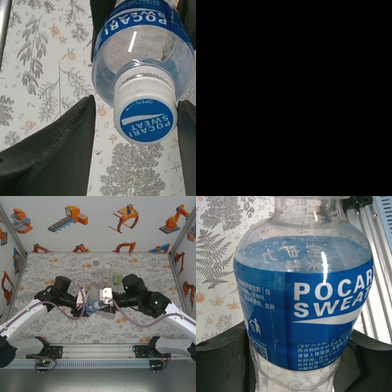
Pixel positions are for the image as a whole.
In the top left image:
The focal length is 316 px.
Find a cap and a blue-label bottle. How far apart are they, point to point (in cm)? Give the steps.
Cap: at (145, 115), depth ≈ 14.2 cm
Blue-label bottle: at (141, 39), depth ≈ 17.4 cm
Difference across the image ≈ 3.7 cm
Depth difference = 17.4 - 14.2 = 3.2 cm
Straight-line distance = √(difference across the image² + depth difference²) = √(3.7² + 3.2²) = 4.9 cm
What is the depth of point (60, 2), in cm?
45.3
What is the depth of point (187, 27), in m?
0.234
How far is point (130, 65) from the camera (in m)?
0.164
